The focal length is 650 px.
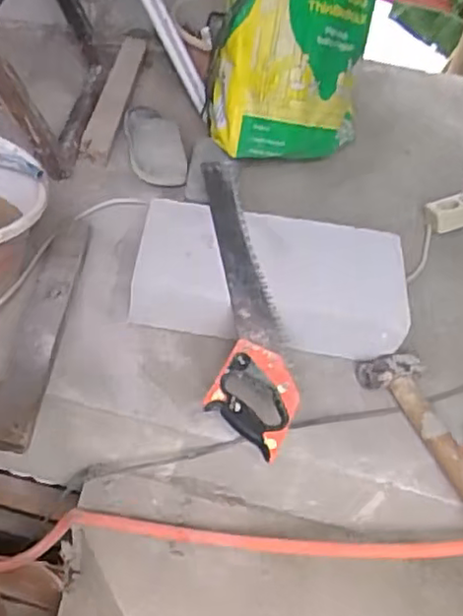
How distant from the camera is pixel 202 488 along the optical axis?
3.459 feet

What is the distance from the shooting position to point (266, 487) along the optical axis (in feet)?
3.354

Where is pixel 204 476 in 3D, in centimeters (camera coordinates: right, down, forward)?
(-4.5, 26.1, 102.7)

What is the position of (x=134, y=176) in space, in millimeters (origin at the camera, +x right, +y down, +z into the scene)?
(-194, -261, 1275)

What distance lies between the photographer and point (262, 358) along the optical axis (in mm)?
921

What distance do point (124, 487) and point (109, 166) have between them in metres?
0.624

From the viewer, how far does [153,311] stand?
105.2 centimetres

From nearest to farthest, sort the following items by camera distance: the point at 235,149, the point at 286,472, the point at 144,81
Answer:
the point at 286,472 < the point at 235,149 < the point at 144,81

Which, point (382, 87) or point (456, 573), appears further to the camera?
point (382, 87)

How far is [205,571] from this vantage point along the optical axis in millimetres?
994

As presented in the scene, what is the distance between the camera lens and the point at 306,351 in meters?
1.043

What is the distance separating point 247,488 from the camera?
1033mm

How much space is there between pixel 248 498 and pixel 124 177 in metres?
0.649

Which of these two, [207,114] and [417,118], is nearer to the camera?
[207,114]

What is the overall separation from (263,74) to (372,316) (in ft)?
1.698

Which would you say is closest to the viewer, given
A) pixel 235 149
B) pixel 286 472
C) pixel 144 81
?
pixel 286 472

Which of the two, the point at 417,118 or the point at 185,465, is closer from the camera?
the point at 185,465

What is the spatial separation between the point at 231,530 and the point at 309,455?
21.3 centimetres

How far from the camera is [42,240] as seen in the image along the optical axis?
106.3cm

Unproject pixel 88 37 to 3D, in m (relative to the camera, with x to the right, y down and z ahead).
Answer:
(-0.322, -0.608, 1.421)

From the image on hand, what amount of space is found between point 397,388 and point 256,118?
569 millimetres

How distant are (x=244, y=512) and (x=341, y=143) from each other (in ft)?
2.467

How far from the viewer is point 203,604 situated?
3.185 ft
